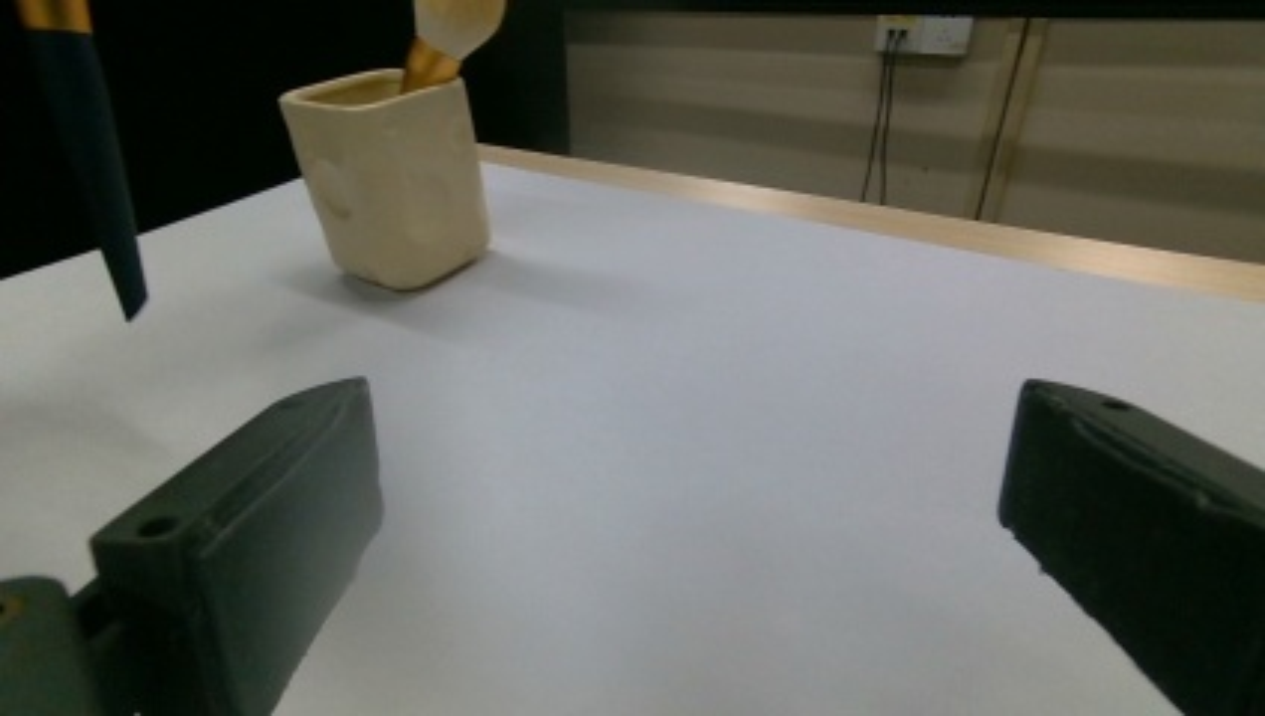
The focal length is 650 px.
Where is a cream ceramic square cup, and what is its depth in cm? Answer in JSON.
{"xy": [383, 141], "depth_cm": 33.3}
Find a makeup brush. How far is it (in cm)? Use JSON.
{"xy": [440, 55], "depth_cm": 35.0}
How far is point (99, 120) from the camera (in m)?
0.215
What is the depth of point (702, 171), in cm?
164.9
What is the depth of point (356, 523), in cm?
8.3
